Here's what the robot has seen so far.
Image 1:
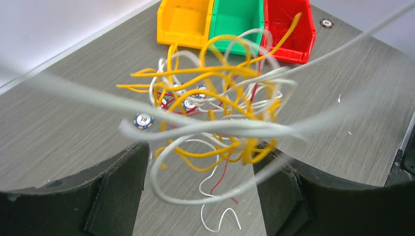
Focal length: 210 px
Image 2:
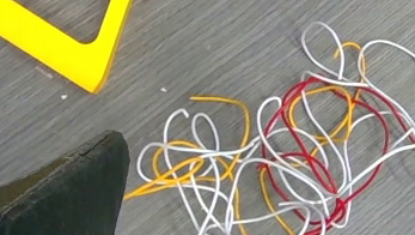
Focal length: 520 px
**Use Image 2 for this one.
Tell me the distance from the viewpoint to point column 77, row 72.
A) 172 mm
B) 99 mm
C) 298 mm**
C)

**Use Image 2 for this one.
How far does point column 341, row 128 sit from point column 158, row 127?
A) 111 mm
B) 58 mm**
A)

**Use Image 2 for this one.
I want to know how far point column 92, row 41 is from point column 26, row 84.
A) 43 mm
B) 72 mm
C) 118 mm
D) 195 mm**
A)

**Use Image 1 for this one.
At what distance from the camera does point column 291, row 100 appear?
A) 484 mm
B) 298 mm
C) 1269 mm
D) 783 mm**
A)

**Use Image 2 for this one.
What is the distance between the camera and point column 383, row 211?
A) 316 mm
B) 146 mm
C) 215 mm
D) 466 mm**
A)

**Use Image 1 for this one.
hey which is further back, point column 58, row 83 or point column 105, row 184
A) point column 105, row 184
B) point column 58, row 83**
B)

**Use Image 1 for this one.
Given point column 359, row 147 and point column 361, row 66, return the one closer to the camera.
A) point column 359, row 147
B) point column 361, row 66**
A)

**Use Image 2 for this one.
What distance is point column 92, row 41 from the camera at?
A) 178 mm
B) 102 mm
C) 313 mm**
C)

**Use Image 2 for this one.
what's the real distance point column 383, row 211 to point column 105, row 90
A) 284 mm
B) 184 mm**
B)

